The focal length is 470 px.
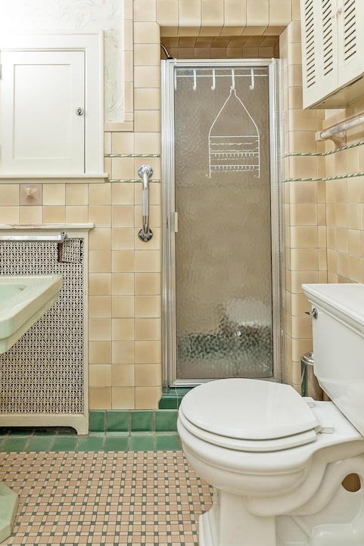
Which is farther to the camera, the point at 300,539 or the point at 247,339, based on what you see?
the point at 247,339

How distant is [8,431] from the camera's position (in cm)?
232

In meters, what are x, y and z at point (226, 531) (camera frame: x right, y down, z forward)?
(0.13, 0.77, 1.42)

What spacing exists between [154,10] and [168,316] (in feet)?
4.97

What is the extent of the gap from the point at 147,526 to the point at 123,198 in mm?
1428

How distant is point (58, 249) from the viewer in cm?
230

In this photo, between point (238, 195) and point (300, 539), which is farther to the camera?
point (238, 195)

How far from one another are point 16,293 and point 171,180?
1.05m

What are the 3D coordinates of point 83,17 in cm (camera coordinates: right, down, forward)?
(-48, -125, 228)

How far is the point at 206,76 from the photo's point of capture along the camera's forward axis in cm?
248

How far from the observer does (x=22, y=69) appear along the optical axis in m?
2.27

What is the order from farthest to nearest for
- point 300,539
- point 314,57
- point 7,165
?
point 7,165, point 314,57, point 300,539

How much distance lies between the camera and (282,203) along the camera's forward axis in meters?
2.49

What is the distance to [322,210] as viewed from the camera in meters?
2.35

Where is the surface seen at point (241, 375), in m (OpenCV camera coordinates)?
(0.32, 0.55, 2.55)

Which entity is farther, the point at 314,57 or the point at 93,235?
the point at 93,235

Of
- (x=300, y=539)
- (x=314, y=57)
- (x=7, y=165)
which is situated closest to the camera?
(x=300, y=539)

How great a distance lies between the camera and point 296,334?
2353 millimetres

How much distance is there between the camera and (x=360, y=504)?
1.51m

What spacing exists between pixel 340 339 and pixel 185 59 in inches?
69.2

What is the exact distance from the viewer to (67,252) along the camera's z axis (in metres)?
2.31

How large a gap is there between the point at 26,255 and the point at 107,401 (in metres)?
0.83

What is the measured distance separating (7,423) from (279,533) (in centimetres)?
142
